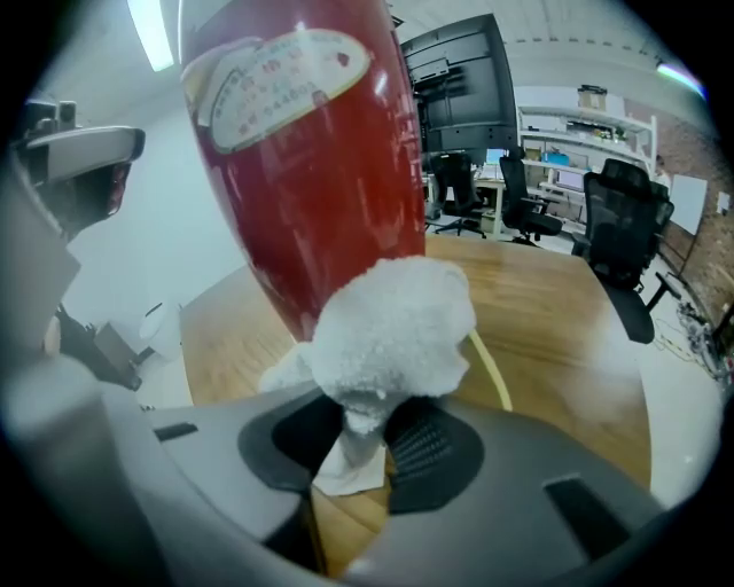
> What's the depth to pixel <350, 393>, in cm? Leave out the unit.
7.5
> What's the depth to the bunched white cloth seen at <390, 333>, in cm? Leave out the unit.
6.8
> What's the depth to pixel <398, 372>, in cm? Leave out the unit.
6.6
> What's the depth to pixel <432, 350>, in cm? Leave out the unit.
6.6
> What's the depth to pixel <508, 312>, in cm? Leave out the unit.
18.7
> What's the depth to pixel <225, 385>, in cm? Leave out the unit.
18.0
